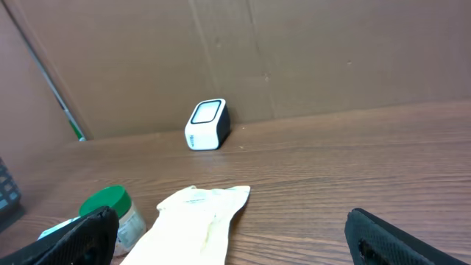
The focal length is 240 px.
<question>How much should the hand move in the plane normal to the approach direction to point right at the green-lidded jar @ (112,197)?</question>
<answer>Left 17.6 cm, down 15.7 cm</answer>
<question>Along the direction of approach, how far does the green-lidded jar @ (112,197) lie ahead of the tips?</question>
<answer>Around 19.8 cm</answer>
